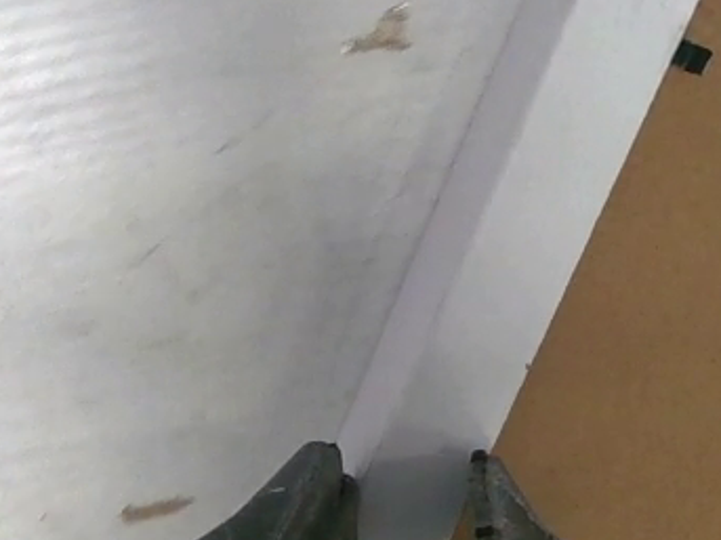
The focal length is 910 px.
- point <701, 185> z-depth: 14.4 centimeters.
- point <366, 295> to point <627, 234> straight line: 4.6 centimeters.
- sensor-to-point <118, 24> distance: 14.5 centimeters.
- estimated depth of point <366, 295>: 16.0 centimeters.
